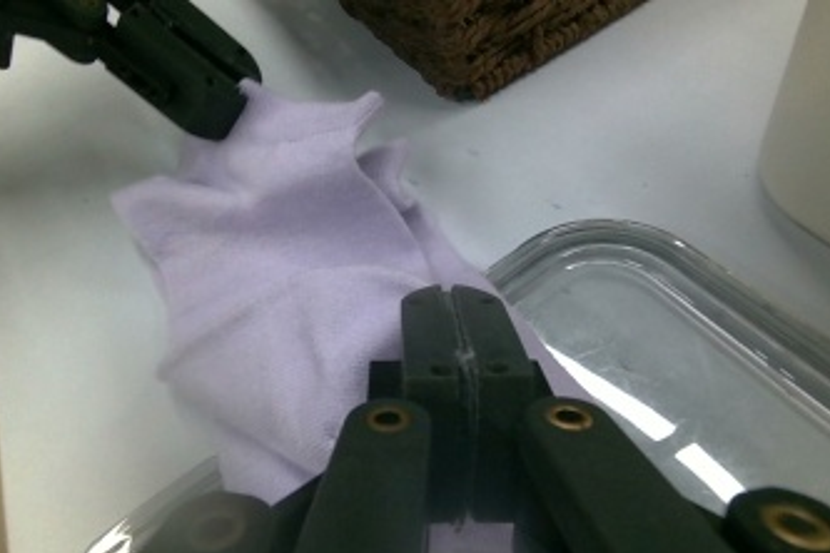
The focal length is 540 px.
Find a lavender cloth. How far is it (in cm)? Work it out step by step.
Location: (285, 235)
Opposite edges: (169, 345), (411, 201)
Size in pixels = √((411 - 169)² + (345 - 201)²) = 282 px
Real size ≈ 8.3 cm
Distance from the camera = focal length × real size / size in pixels = 540 × 8.3 / 282 = 15.9 cm
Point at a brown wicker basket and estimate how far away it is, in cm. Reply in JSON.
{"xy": [472, 43], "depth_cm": 17.0}
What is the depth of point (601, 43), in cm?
18.9
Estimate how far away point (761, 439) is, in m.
0.11
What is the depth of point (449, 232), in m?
0.16
